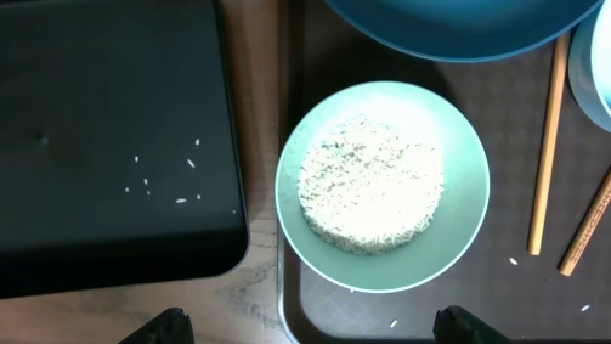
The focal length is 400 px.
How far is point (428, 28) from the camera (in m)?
0.243
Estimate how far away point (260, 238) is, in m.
0.273
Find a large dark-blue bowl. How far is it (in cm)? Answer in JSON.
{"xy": [459, 16], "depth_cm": 24.5}
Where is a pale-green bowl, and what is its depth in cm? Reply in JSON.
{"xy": [397, 102], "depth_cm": 23.4}
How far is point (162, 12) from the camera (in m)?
0.243
